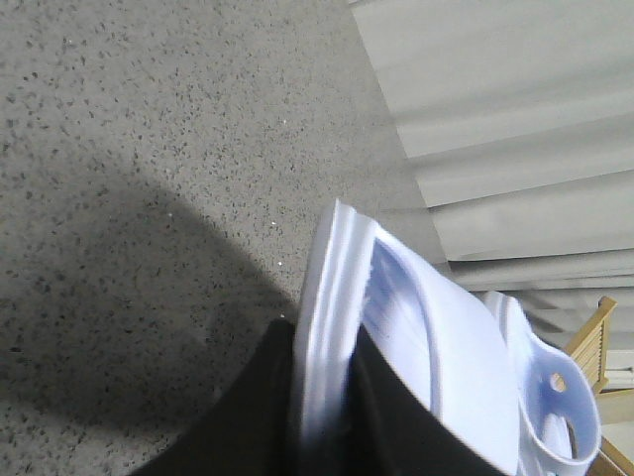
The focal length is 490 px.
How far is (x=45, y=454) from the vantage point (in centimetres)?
16.4

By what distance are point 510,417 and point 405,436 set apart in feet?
0.361

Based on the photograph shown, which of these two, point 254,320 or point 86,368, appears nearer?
point 86,368

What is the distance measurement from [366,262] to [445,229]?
0.800 metres

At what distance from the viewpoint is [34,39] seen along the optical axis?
0.177 meters

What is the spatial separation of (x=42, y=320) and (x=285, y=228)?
188 mm

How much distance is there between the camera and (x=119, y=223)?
0.666ft

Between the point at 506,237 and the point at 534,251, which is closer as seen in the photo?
the point at 506,237

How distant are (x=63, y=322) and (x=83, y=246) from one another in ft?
0.094

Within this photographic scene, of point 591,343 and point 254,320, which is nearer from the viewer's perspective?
point 254,320

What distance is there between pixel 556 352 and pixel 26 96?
0.258 m

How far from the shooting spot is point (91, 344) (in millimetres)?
185

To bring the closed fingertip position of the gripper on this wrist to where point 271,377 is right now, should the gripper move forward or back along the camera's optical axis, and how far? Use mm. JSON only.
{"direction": "back", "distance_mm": 31}

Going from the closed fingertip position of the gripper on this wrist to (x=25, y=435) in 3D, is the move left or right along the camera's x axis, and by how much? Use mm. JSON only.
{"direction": "left", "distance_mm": 94}

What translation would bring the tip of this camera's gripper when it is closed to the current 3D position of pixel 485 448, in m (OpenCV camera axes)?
(0.050, 0.035, 0.029)

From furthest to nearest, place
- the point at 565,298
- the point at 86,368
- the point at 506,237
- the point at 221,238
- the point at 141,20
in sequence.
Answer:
the point at 565,298 → the point at 506,237 → the point at 221,238 → the point at 141,20 → the point at 86,368

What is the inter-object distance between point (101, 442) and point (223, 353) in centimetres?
8.2

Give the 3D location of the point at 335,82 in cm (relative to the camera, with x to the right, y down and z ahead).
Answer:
(1.7, -12.8, 46.1)

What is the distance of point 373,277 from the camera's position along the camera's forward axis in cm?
15.7

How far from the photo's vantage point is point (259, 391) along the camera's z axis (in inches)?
3.19

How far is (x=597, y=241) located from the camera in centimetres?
84.9

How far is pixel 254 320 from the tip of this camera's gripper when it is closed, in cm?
18.0

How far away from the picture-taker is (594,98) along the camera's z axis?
0.592m

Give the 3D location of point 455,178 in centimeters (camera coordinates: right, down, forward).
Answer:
(21.1, -6.0, 75.1)

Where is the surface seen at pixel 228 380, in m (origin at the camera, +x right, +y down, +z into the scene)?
(-0.048, 0.086, 0.260)

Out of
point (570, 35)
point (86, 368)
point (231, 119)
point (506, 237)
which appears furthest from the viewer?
point (506, 237)

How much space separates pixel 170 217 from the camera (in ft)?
0.763
